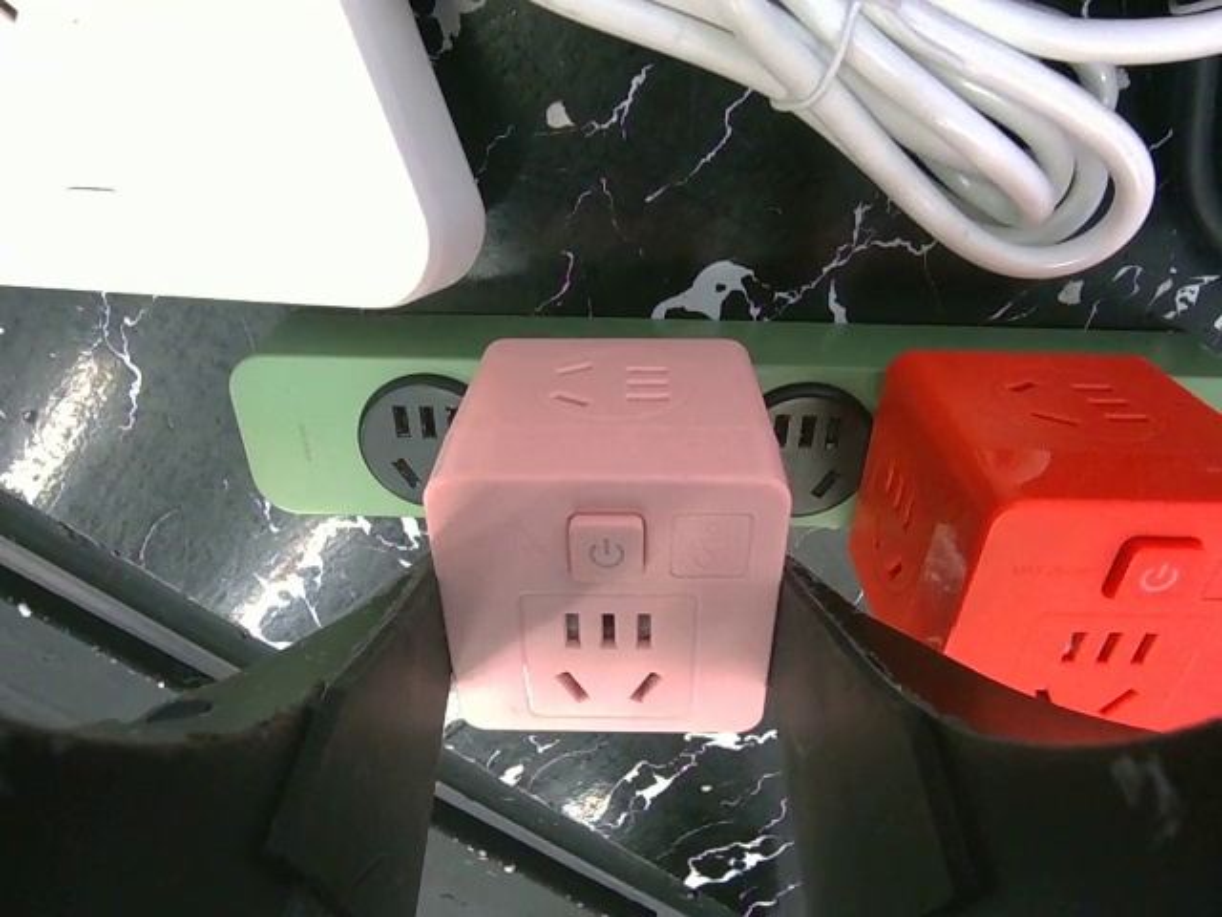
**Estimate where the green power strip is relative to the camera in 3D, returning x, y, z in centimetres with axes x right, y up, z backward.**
-7.5, 1.3, -17.9

